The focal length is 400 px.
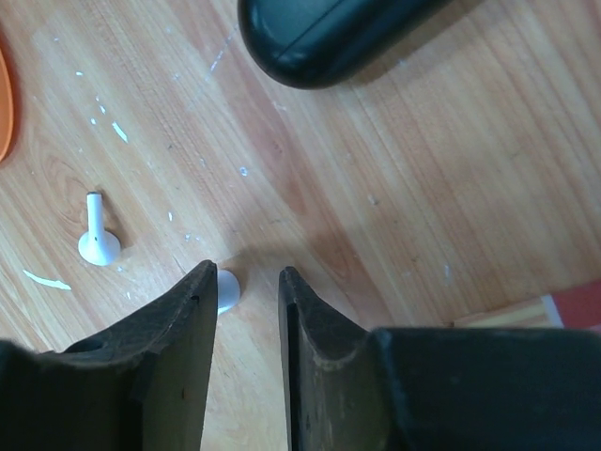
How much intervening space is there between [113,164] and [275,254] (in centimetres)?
7.7

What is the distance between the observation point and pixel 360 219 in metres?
0.135

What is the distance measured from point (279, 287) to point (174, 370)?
0.069 m

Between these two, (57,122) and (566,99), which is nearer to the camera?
(566,99)

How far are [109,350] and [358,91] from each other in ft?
0.309

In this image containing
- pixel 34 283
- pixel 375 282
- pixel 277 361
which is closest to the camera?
pixel 375 282

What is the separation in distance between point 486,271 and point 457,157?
37 mm

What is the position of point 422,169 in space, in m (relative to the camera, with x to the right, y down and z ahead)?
(0.036, -0.017, 0.123)

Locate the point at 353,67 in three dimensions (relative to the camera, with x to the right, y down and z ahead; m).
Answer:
(0.013, -0.039, 0.101)

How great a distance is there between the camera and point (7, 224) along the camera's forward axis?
0.644ft

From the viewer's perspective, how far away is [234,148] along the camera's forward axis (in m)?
0.139

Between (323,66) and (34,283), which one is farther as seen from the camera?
(34,283)

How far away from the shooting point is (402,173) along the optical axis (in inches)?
4.91

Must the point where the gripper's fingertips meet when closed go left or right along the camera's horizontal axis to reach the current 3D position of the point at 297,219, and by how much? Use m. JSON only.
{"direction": "right", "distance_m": 0.019}

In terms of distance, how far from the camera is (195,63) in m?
0.131

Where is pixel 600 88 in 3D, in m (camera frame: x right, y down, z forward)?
(0.071, -0.033, 0.103)

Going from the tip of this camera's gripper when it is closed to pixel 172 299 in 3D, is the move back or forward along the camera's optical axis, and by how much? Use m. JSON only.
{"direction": "back", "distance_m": 0.043}

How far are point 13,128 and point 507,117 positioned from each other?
19.2cm

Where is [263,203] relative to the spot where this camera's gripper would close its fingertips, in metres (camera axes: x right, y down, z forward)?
(0.007, -0.025, -0.004)

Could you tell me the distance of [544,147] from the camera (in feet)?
0.364

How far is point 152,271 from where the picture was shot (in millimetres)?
175

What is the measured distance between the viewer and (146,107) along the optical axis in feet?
0.471

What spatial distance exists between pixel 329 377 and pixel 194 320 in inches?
2.61

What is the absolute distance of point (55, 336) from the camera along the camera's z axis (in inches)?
8.71

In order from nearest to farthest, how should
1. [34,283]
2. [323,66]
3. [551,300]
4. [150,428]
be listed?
[150,428] → [323,66] → [551,300] → [34,283]

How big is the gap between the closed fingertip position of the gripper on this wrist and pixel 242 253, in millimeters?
10

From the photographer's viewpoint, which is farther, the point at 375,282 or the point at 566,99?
the point at 375,282
